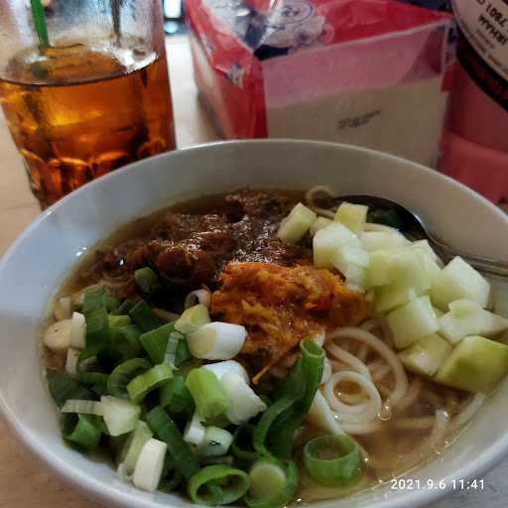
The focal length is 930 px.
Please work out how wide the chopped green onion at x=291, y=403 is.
10 millimetres.

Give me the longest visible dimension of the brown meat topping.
73 millimetres.

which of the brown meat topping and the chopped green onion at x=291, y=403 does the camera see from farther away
The brown meat topping.

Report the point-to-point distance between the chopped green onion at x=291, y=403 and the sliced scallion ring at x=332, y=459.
20 millimetres.

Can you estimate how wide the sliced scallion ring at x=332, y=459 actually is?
15 millimetres.

